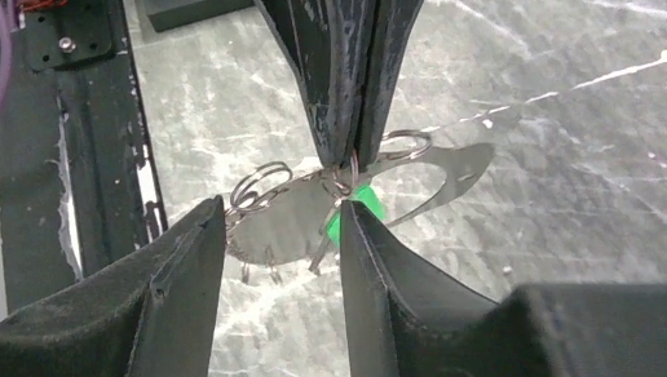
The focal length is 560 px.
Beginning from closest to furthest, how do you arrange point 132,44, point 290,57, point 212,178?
point 290,57 → point 212,178 → point 132,44

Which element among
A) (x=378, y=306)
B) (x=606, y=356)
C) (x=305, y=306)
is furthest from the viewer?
(x=305, y=306)

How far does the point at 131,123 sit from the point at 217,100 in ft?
0.23

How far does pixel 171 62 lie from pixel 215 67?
38 mm

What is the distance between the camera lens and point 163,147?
16.88 inches

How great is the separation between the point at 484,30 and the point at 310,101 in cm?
34.7

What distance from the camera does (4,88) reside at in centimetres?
37.5

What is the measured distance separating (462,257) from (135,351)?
353mm

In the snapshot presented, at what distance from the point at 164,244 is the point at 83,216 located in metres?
0.34

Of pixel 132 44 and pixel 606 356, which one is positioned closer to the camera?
pixel 606 356

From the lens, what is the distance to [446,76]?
17.61 inches

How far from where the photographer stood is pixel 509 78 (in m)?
0.45

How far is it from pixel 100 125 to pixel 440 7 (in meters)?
0.30

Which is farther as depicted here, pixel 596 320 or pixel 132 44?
pixel 132 44

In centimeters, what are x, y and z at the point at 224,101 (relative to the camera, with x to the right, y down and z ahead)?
(-8.8, -7.0, 44.0)

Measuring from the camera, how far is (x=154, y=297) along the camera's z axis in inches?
3.32

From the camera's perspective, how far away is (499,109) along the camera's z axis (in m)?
0.44

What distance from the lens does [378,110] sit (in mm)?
144

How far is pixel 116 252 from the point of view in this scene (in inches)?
15.86

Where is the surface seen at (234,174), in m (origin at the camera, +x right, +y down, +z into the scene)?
(-0.075, -0.011, 0.422)

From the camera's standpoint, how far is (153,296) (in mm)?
84

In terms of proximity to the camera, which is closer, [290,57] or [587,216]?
[290,57]

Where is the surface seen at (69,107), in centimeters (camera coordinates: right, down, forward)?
(-21.3, -6.5, 43.5)
